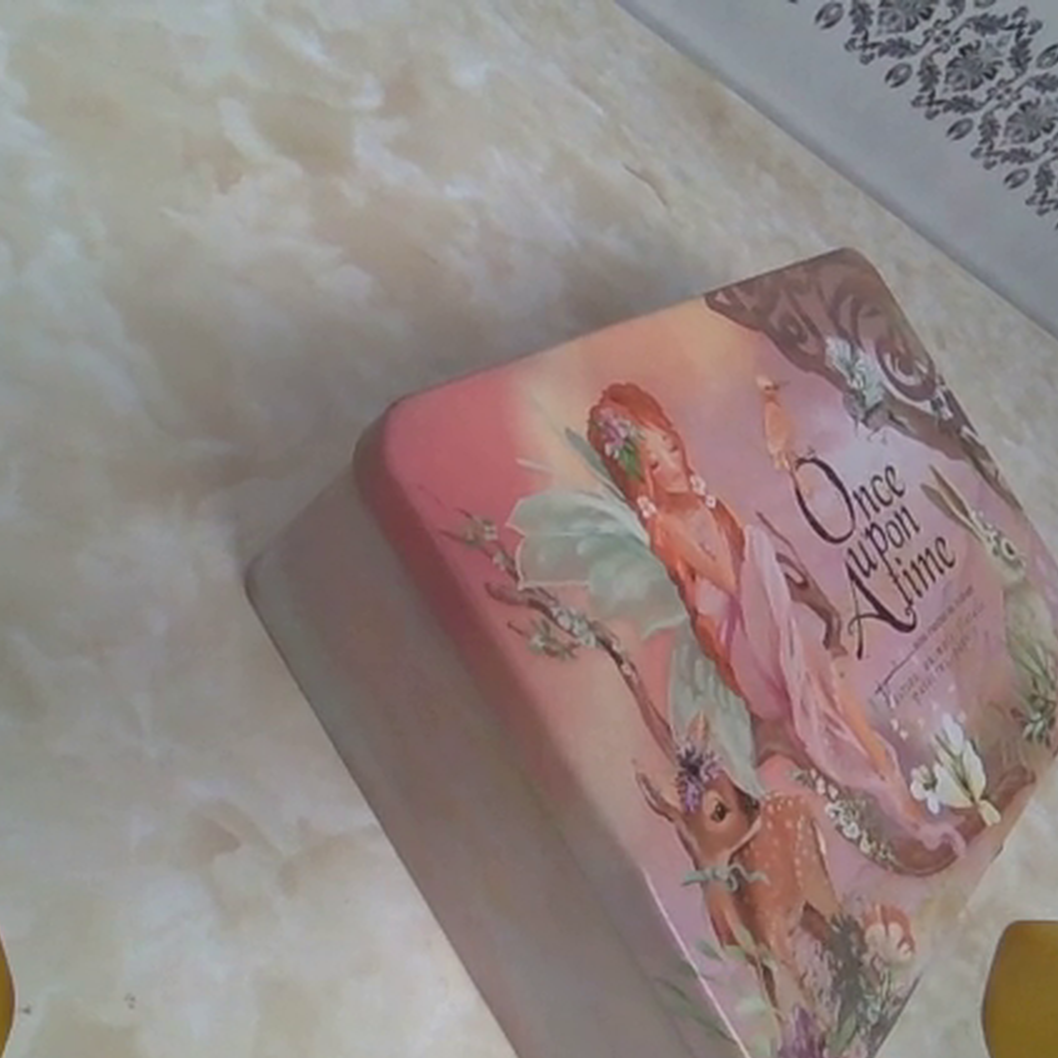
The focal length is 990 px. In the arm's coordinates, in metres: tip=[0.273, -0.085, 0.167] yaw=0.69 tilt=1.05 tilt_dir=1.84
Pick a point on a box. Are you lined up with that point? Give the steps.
Box: at (686, 639)
Going straight down, the gripper lands at: (73, 1030)
Gap right in the picture ≈ 0.099 m
Gap up in the picture ≈ 0.085 m
Picture right, in the arm's axes = (cos(yaw), sin(yaw)) = (cos(0.69), sin(0.69)) = (0.771, 0.637)
Picture up, in the arm's axes = (-sin(yaw), cos(yaw)) = (-0.637, 0.771)
Move = gap right × picture right + gap up × picture up = 0.099 × (0.771, 0.637) + 0.085 × (-0.637, 0.771) = (0.022, 0.129) m
Target = tip + move = (0.273, -0.085) + (0.022, 0.129) = (0.295, 0.044) m
Length of the move = √(0.022² + 0.129²) = 0.131 m
Lined up (within 0.02 m)? 0.131 ≥ 0.02, so no
